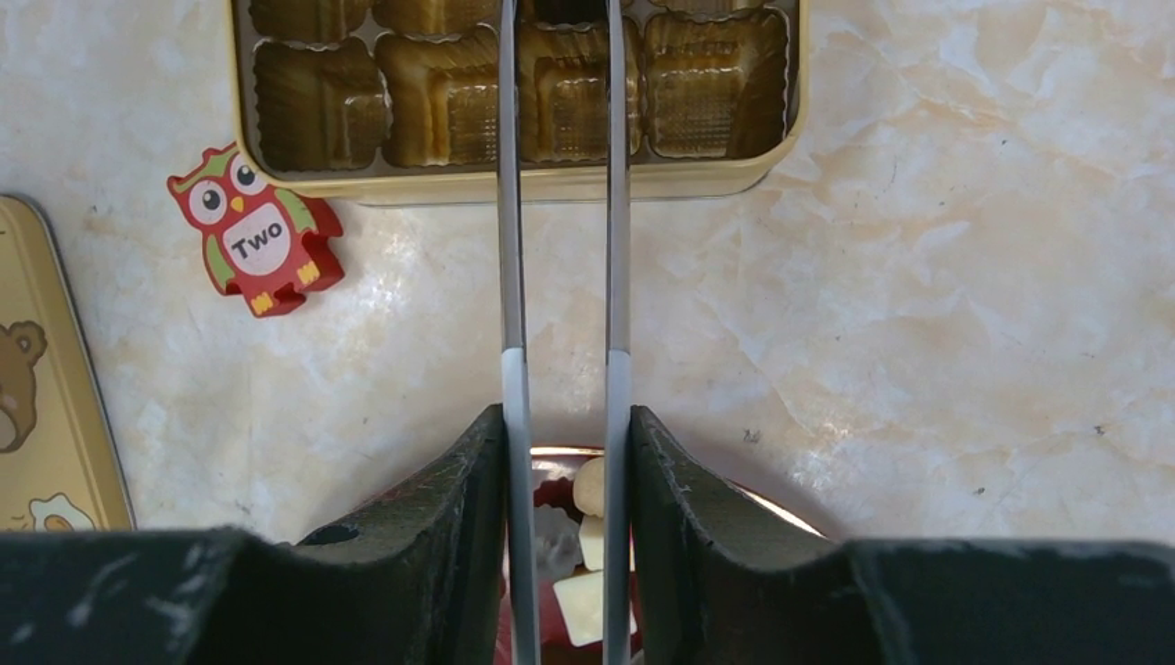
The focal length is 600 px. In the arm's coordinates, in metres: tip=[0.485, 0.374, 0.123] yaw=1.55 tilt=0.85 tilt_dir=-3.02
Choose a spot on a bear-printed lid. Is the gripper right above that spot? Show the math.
Bear-printed lid: pixel (63, 492)
Where the gripper would land: (613, 379)
Offset right in the image ≈ -0.258 m
Offset up in the image ≈ -0.058 m
Image right, in the arm's axes = (cos(yaw), sin(yaw)) = (cos(1.55), sin(1.55)) = (0.021, 1.000)
Image up, in the arm's axes = (-sin(yaw), cos(yaw)) = (-1.000, 0.021)
Move = offset right * image right + offset up * image up = -0.258 * (0.021, 1.000) + (-0.058) * (-1.000, 0.021) = (0.053, -0.259) m
Goal = tip + move = (0.485, 0.374) + (0.053, -0.259) = (0.538, 0.115) m
Length of the move = sqrt(0.053^2 + (-0.259)^2) = 0.264 m
Lined up (within 0.02 m)? 0.264 >= 0.02, so no
